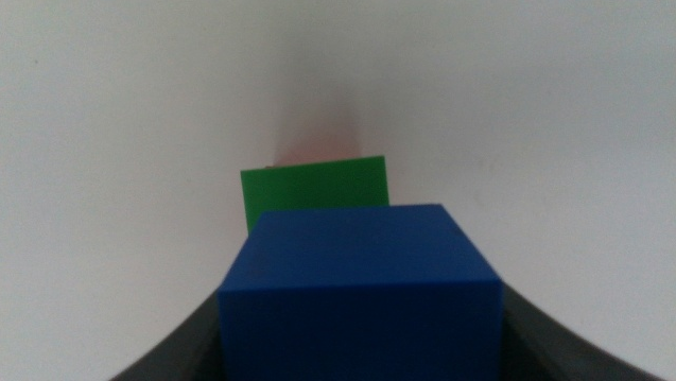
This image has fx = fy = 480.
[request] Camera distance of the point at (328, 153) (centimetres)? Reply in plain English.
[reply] Approximately 25.8 cm.
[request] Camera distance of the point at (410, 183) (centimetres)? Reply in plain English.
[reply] Approximately 25.9 cm.
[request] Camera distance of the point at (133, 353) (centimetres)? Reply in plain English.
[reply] Approximately 26.6 cm.
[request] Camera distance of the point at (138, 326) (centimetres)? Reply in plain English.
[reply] Approximately 26.5 cm.
